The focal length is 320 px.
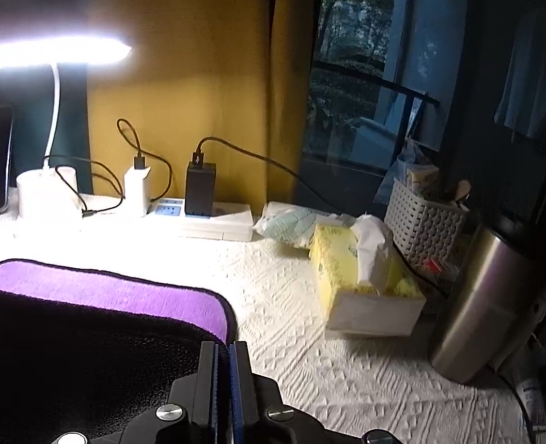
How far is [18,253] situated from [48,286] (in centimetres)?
9.6

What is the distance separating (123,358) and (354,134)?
286.8cm

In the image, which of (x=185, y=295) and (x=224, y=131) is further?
(x=224, y=131)

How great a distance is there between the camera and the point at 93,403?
0.111 m

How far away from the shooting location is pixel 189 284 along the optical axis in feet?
1.099

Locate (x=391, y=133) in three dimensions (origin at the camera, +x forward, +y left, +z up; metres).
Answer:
(2.314, -0.937, 0.707)

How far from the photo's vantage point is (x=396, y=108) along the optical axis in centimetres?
230.3

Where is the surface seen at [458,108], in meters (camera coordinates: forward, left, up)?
(1.805, -1.272, 0.796)

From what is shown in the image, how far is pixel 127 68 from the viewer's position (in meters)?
0.376

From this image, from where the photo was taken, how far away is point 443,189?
421 mm

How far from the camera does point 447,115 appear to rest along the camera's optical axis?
6.099 ft

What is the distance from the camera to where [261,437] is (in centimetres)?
6.7

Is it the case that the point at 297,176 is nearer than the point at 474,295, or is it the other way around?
the point at 474,295

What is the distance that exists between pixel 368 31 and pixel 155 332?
294.3 cm

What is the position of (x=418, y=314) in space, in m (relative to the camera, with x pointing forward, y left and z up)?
(0.274, -0.142, -0.081)

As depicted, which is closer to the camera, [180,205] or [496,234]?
[496,234]

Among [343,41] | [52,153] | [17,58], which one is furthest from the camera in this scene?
[343,41]

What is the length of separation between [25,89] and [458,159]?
2222mm

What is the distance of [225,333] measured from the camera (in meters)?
0.274

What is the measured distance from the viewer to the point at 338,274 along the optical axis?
0.901 feet

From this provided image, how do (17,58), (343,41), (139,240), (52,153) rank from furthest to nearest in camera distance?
(343,41)
(52,153)
(139,240)
(17,58)

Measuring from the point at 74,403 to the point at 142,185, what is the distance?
317mm

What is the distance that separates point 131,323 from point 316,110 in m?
2.807
